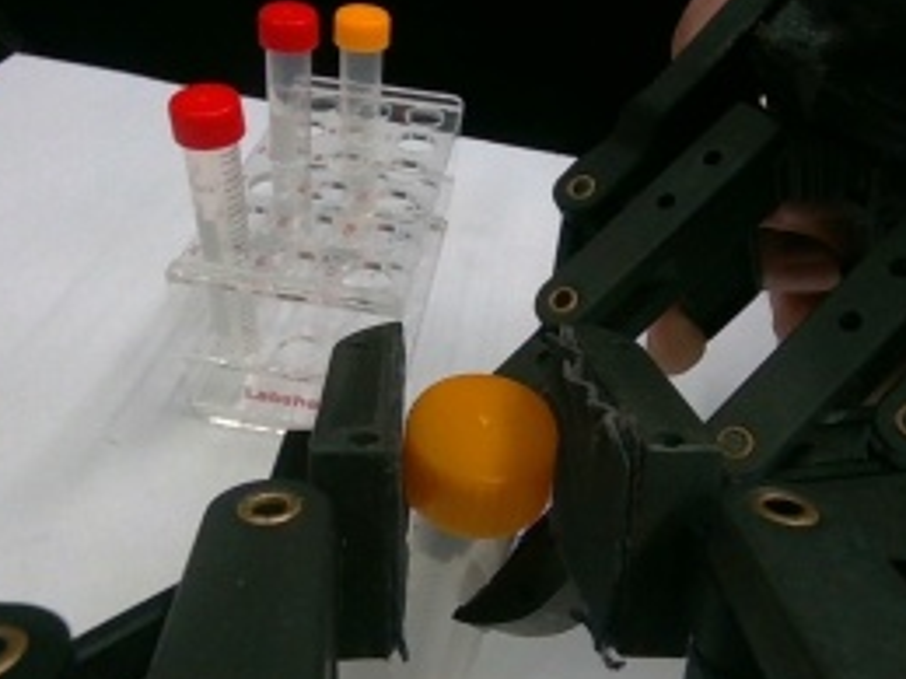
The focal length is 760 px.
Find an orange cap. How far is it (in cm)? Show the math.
Pixel: (477, 456)
Endpoints: (482, 376), (482, 537)
Span in the image = 537 − 376 = 161 px
Physical span ≈ 2.0 cm
Distance from the camera = focal length × physical span / span in the image = 760 × 2.0 / 161 = 9.4 cm
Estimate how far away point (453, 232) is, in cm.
39.9
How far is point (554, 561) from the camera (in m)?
0.111
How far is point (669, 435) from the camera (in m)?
0.075
